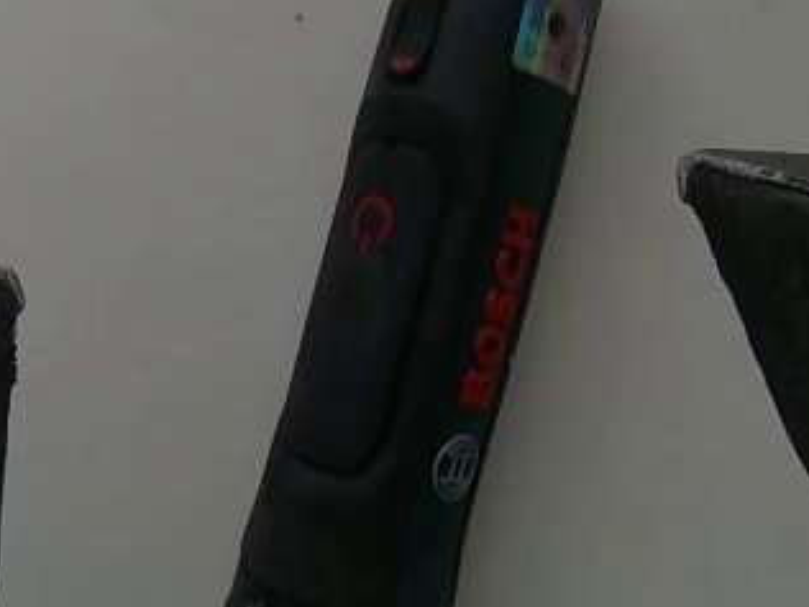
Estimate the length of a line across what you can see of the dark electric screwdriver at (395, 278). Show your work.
Physical size ≈ 3.4 cm
Edges: (323, 260), (524, 312)
Size in pixels = √((524 - 323)² + (312 - 260)²) = 208 px
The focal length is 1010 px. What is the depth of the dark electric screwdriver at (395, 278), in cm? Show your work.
Depth = focal length · physical size / size in pixels = 1010 · 3.4 / 208 = 16.5 cm
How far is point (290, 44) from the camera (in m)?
0.20
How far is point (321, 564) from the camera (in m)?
0.16
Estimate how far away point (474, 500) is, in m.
0.17
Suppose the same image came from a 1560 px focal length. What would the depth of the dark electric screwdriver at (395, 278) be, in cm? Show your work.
Depth = focal length · physical size / size in pixels = 1560 · 3.4 / 208 = 25.5 cm
